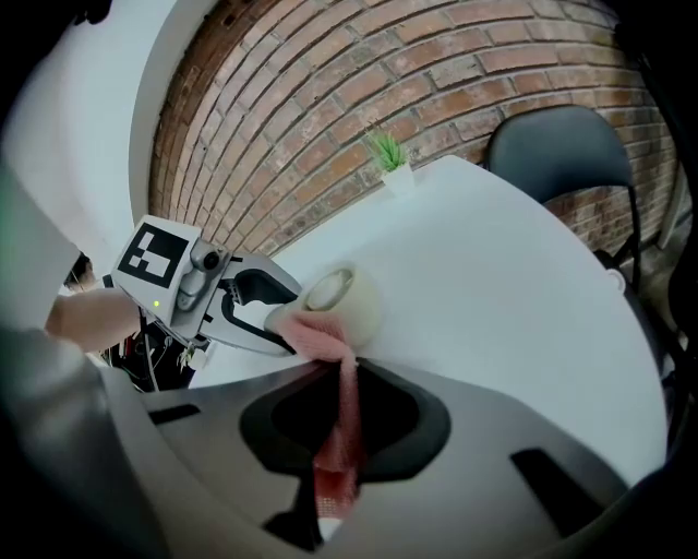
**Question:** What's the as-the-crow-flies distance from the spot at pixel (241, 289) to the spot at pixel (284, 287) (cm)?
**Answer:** 5.6 centimetres

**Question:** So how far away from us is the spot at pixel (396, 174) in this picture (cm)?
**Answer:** 24.2 centimetres

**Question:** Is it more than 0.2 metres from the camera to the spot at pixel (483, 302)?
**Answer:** No

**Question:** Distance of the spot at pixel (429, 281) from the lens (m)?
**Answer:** 0.133 metres

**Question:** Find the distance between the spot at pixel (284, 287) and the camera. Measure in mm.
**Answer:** 182 millimetres

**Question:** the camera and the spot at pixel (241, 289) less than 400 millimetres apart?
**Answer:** Yes

